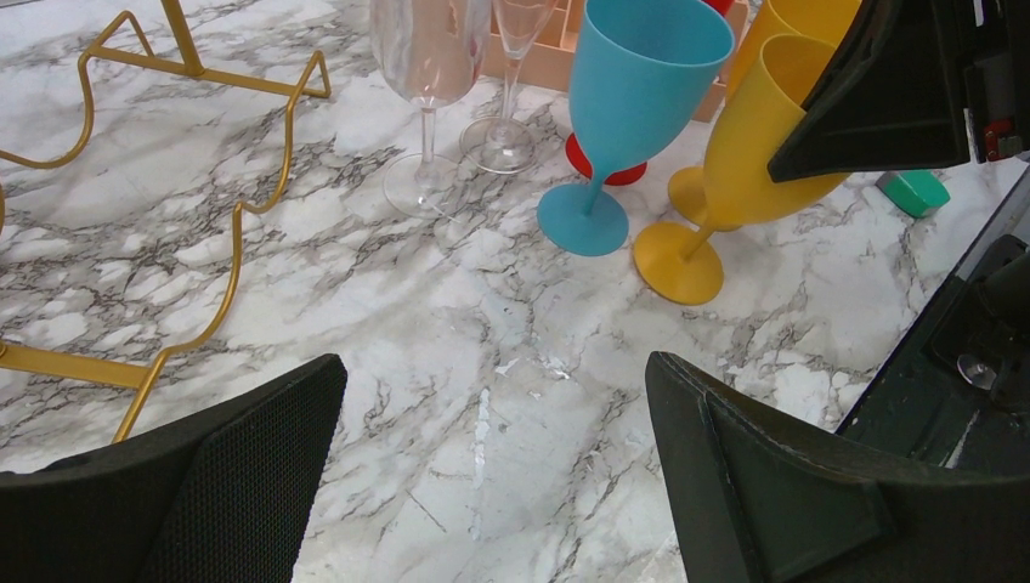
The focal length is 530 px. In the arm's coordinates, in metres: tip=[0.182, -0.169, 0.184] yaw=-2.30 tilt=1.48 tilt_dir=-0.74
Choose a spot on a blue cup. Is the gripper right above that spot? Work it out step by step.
Blue cup: pixel (656, 43)
Where the gripper would land: (458, 509)
Error right in the picture: about 0.100 m
Error up in the picture: about 0.249 m
Picture right, in the arm's axes = (cos(yaw), sin(yaw)) = (cos(-2.30), sin(-2.30)) = (-0.666, -0.746)
Picture up, in the arm's axes = (-sin(yaw), cos(yaw)) = (0.746, -0.666)
Move = error right * picture right + error up * picture up = 0.100 * (-0.666, -0.746) + 0.249 * (0.746, -0.666) = (0.119, -0.240) m
Goal = tip + move = (0.182, -0.169) + (0.119, -0.240) = (0.301, -0.409) m
Length of the move = sqrt(0.119^2 + (-0.240)^2) = 0.268 m
Lined up (within 0.02 m)? 0.268 >= 0.02, so no
